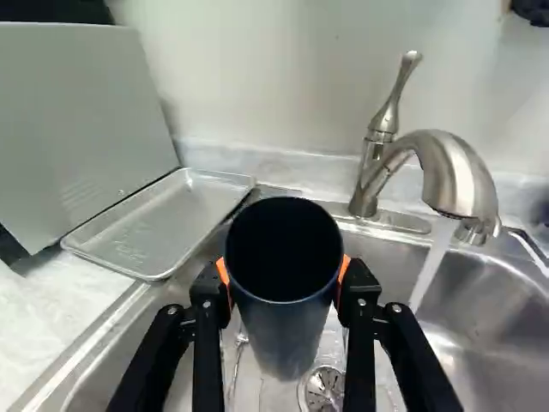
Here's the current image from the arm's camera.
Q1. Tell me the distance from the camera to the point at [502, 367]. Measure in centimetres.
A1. The point at [502, 367] sits about 32 cm away.

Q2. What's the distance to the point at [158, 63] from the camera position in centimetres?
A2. The point at [158, 63] sits about 48 cm away.

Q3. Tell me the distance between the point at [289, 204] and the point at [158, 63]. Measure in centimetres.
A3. My estimate is 56 cm.

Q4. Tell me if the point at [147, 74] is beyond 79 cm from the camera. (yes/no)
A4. no

